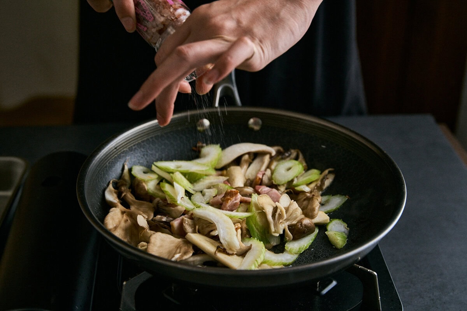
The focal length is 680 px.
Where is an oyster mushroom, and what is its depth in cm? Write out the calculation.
Position in the image: (120, 218)
Opposite edges: (107, 187), (134, 245)
Span in pixels = √((134 - 107)² + (245 - 187)²) = 64 px
Real span ≈ 5.6 cm
Distance = focal length · real span / span in pixels = 680 · 5.6 / 64 = 59.5 cm
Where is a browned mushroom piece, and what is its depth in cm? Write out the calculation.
Position in the image: (169, 247)
Opposite edges: (148, 242), (192, 252)
Span in pixels = √((192 - 148)² + (252 - 242)²) = 45 px
Real span ≈ 3.6 cm
Distance = focal length · real span / span in pixels = 680 · 3.6 / 45 = 54.4 cm
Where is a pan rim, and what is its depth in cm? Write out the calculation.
Position in the image: (230, 272)
Opposite edges: (79, 200), (403, 205)
Span in pixels = √((403 - 79)² + (205 - 200)²) = 324 px
Real span ≈ 24.1 cm
Distance = focal length · real span / span in pixels = 680 · 24.1 / 324 = 50.6 cm
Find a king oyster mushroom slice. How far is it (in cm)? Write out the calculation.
Position in the image: (242, 151)
Opposite edges: (219, 157), (270, 147)
Span in pixels = √((270 - 219)² + (157 - 147)²) = 52 px
Real span ≈ 5.3 cm
Distance = focal length · real span / span in pixels = 680 · 5.3 / 52 = 69.3 cm
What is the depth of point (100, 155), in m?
0.627
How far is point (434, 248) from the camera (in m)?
0.638
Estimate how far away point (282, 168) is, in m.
0.671
